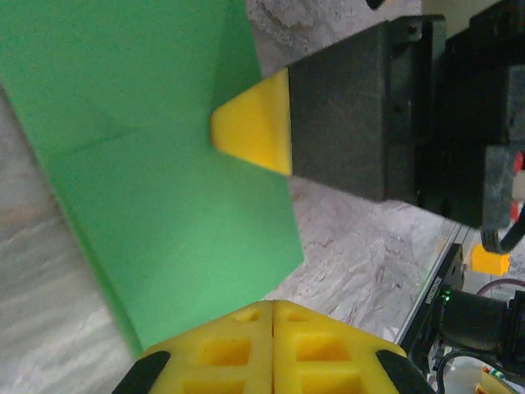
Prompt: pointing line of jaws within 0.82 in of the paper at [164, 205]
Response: no

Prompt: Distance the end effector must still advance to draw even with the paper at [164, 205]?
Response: 1.5 in

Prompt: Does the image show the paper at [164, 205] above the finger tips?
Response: yes

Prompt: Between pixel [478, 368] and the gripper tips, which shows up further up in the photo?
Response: the gripper tips

